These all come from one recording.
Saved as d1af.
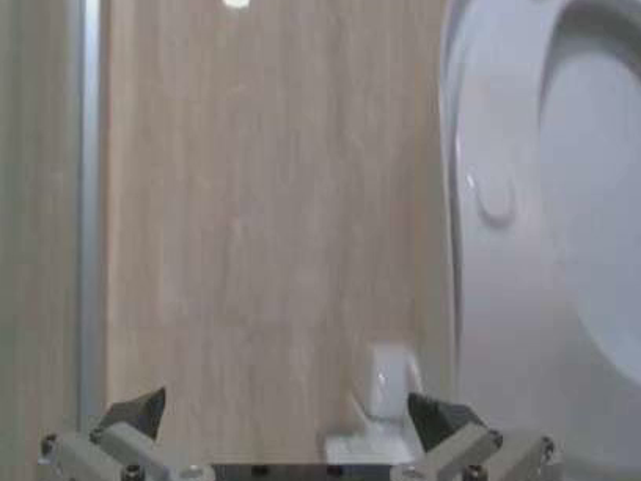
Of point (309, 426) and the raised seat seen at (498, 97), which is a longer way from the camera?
point (309, 426)
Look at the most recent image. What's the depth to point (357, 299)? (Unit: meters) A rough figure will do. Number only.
0.81
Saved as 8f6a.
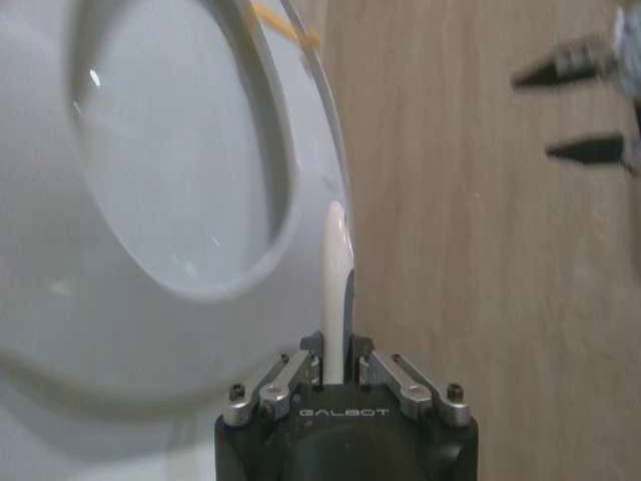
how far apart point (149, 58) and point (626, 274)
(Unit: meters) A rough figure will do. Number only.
0.64
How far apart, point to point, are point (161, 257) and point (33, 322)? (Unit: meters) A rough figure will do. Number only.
0.13
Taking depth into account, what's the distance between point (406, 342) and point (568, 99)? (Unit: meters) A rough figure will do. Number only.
0.42
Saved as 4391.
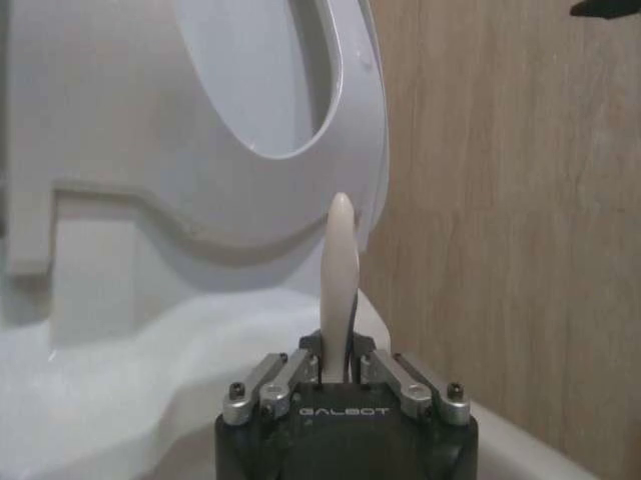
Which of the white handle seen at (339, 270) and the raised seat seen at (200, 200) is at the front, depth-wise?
white handle
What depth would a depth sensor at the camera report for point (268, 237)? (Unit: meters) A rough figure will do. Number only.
0.34
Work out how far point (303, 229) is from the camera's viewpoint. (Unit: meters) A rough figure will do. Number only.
0.37
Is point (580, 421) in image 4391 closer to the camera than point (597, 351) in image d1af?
no
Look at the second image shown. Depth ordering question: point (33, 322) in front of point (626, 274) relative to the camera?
yes
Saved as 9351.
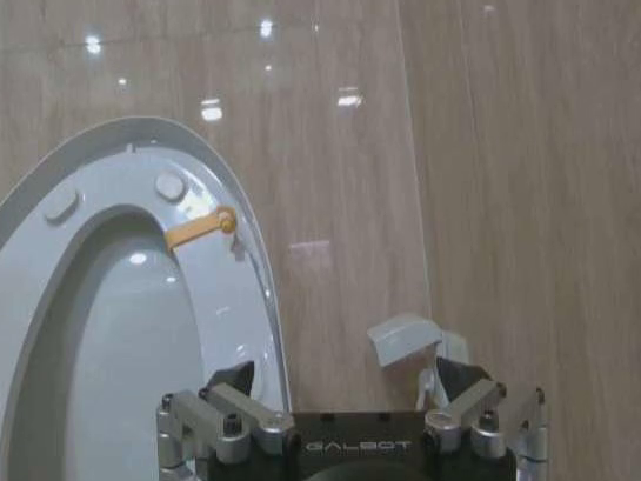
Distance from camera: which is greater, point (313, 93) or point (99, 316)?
point (313, 93)
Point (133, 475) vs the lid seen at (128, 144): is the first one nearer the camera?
yes
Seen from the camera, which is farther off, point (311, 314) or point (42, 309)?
point (311, 314)
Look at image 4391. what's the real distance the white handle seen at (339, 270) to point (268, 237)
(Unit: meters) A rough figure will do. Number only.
0.16
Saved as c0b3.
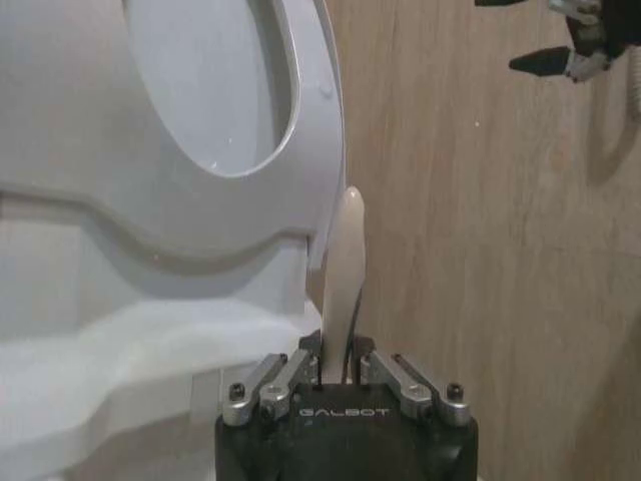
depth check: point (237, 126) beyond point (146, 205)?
yes
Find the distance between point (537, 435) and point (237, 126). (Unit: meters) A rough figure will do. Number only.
0.61
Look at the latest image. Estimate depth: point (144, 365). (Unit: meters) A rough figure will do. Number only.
0.28
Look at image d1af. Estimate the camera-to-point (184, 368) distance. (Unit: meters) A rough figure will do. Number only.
0.76
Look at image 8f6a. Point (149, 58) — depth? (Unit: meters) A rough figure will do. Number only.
0.33
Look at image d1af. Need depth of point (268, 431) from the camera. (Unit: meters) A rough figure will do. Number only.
0.77
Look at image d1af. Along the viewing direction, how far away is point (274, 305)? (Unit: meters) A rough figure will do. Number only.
0.79
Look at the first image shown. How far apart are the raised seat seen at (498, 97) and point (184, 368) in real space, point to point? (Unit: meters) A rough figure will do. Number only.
0.51
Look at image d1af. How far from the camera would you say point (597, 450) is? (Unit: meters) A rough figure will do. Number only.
0.48
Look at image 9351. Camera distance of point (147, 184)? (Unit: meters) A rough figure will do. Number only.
0.50
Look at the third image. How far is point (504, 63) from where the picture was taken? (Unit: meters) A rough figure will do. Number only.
0.62
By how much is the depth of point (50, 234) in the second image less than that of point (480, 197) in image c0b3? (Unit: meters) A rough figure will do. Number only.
0.44
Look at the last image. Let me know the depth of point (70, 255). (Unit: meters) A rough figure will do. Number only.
0.26
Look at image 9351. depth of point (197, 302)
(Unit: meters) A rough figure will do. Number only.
0.44
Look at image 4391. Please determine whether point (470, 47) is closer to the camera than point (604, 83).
no
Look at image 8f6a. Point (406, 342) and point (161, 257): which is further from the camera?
point (406, 342)
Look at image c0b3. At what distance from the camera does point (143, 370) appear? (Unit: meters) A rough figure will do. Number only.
0.28
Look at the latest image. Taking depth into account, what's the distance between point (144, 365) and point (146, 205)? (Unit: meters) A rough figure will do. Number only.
0.11
